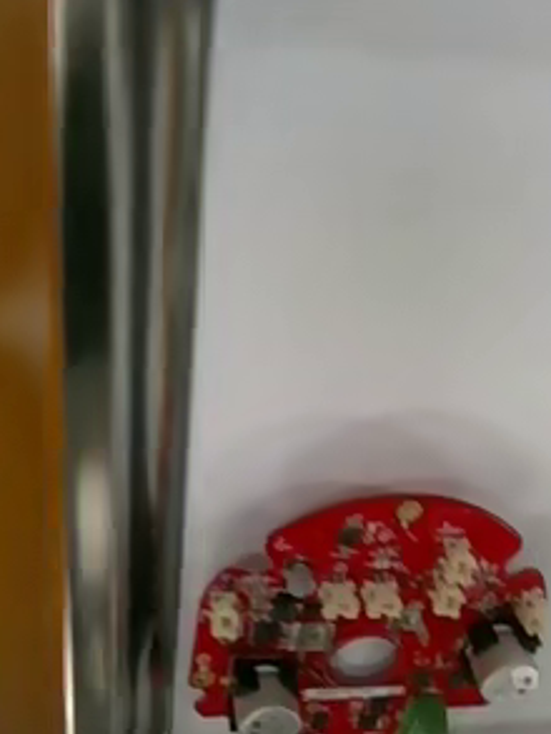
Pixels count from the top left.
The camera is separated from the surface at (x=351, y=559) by 23.1cm.
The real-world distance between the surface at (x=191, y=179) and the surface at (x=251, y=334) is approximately 3.6cm.
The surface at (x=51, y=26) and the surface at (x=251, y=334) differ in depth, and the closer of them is the surface at (x=51, y=26).
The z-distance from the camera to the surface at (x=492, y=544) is 23.7cm.
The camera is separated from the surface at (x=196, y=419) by 22.6cm.
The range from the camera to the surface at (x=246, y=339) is 22.3cm.
